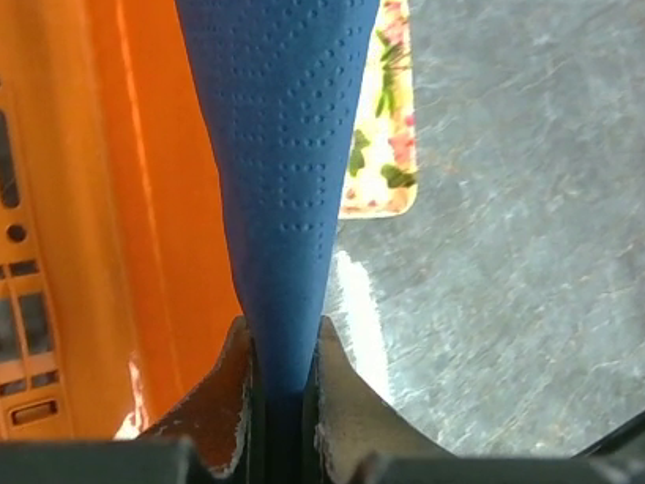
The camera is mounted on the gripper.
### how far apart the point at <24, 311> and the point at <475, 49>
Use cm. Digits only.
42.0

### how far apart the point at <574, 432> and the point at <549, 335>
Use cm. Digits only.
10.6

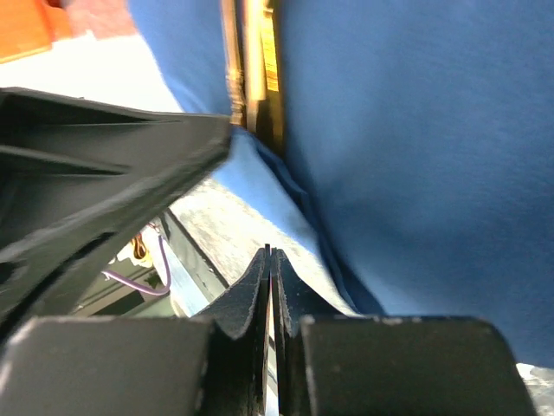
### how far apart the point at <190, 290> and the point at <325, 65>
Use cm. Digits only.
55.2

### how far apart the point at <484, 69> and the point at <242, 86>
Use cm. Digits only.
9.2

